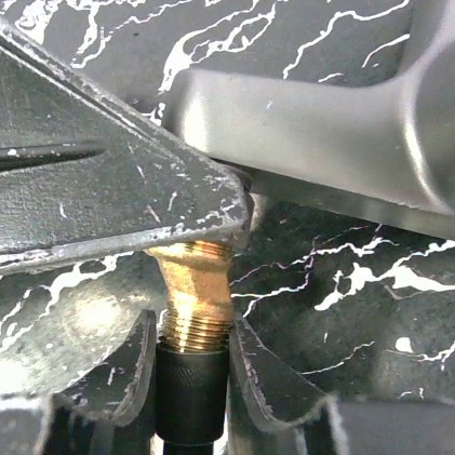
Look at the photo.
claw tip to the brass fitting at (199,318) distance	3.7 cm
